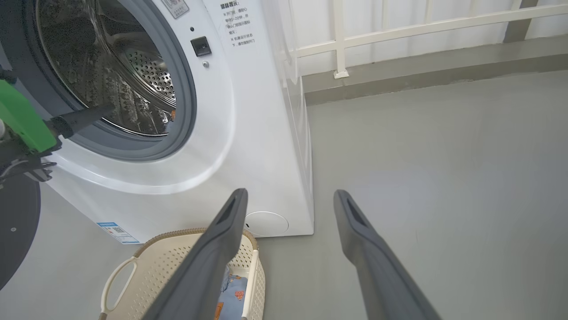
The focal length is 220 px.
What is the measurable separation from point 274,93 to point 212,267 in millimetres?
263

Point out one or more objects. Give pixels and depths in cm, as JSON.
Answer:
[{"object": "white railing", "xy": [400, 27], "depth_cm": 93.4}, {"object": "blue label", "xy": [113, 231], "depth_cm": 57.9}]

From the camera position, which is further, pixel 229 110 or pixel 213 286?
pixel 229 110

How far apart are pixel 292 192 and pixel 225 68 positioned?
24.4 centimetres

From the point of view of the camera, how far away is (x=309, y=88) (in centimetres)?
102.3

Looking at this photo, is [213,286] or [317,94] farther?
[317,94]

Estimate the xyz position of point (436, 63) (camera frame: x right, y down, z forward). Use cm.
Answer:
(68.1, -42.4, 95.6)

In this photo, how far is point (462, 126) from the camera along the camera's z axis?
2.319 feet

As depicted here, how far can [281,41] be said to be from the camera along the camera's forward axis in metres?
0.336

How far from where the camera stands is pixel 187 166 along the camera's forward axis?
0.423 m

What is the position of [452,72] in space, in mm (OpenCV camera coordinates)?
(712, -362, 902)

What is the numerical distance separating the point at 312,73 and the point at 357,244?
3.757 ft

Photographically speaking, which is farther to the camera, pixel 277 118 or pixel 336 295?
pixel 336 295

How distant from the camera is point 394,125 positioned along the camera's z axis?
0.793 meters

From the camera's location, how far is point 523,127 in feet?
2.097

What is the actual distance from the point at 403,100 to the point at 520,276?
0.714 m

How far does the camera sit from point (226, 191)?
434mm

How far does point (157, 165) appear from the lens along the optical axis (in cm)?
43.1
